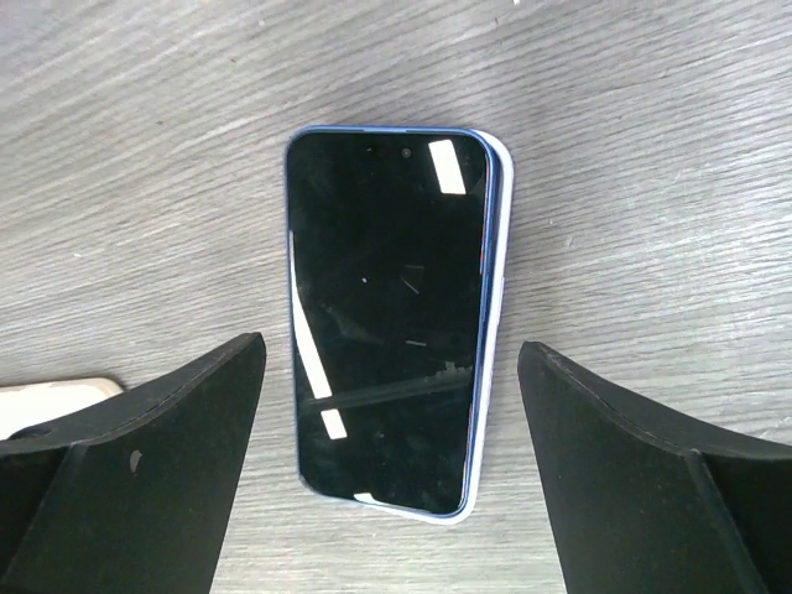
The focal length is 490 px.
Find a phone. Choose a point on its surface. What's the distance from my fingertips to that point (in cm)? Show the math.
Where the fingertips would meet: pixel (388, 355), depth ~ 14.9 cm
Phone: pixel (397, 210), depth ~ 16.2 cm
Ahead = object depth - fingertip depth = 16.2 - 14.9 = 1.3 cm
Right of the fingertips ~ 0.3 cm
Down from the fingertips ~ -4.6 cm
Distance = sqrt(ahead**2 + right**2 + down**2) = sqrt(1.3**2 + 0.3**2 + (-4.6)**2) = 4.8 cm
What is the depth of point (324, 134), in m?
0.16
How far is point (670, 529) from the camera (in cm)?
6.9
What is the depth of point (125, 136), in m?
0.20
